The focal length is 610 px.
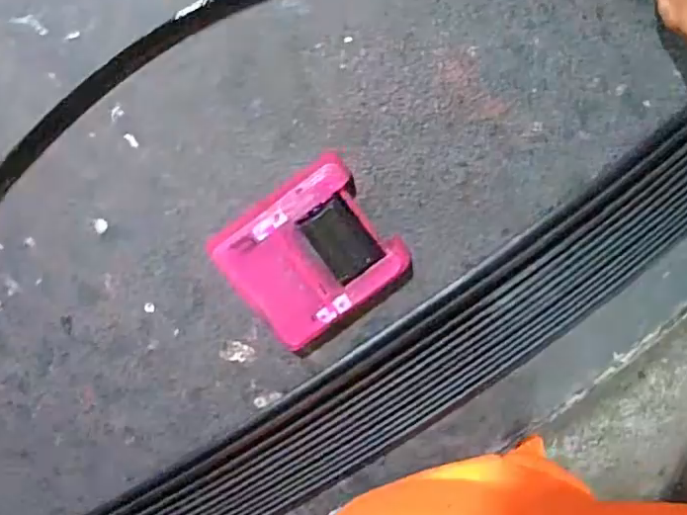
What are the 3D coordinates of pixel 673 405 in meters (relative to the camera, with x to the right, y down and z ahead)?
(0.947, 0.430, 1.521)

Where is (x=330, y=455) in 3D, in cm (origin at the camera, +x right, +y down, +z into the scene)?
(-0.8, 15.6, 46.0)

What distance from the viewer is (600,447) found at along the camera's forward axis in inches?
60.38

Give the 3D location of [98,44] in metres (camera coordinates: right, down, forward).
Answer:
(-0.177, -0.154, 0.399)

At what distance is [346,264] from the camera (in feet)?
1.363

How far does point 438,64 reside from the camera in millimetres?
426

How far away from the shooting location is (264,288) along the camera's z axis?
41.4 cm

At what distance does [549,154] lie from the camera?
1.450ft

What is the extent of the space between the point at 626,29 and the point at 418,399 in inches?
13.26

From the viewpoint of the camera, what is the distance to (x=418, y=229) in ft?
1.467

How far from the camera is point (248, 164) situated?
1.401 ft

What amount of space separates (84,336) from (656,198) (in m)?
0.467

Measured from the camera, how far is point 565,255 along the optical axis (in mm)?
452

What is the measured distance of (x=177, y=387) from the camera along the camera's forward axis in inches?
17.73
